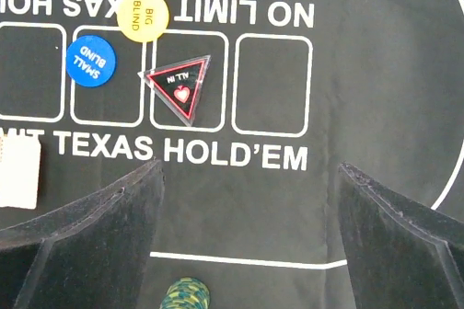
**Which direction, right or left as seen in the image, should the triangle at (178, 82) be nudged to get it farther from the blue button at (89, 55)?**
Right

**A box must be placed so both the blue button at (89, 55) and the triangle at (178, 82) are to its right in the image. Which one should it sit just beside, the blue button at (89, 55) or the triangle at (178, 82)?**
The blue button

